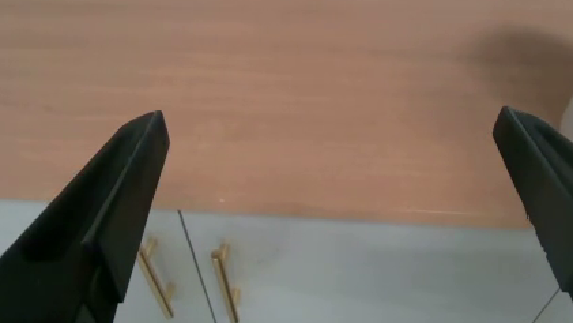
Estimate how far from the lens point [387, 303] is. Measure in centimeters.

51.0 cm.

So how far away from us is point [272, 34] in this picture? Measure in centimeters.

59.5 cm.

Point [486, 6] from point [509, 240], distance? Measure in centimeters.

40.8 cm.

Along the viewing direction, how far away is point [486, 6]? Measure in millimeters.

645 mm.

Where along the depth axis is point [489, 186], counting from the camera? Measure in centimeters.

39.1 cm.

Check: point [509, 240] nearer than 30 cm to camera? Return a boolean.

False

